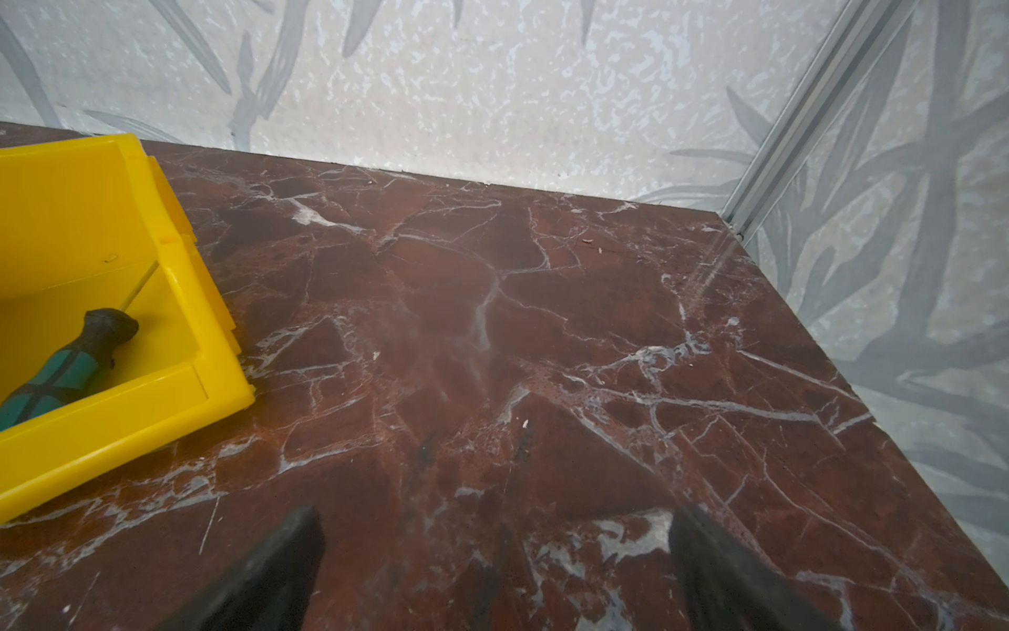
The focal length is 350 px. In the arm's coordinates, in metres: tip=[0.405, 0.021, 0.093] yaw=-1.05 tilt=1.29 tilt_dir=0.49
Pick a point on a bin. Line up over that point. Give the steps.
Bin: pixel (110, 420)
Spot straight below the gripper: (474, 597)
Error right in the image ≈ -0.157 m
Error up in the image ≈ 0.043 m
Image right, in the arm's axes = (cos(yaw), sin(yaw)) = (cos(-1.05), sin(-1.05)) = (0.498, -0.867)
Image up, in the arm's axes = (-sin(yaw), cos(yaw)) = (0.867, 0.498)
Move = error right × image right + error up × image up = -0.157 × (0.498, -0.867) + 0.043 × (0.867, 0.498) = (-0.041, 0.158) m
Target = tip + move = (0.405, 0.021) + (-0.041, 0.158) = (0.364, 0.179) m
Distance to move = √((-0.041)² + 0.158²) = 0.163 m
Lined up before the move (within 0.02 m)? 0.163 ≥ 0.02, so no
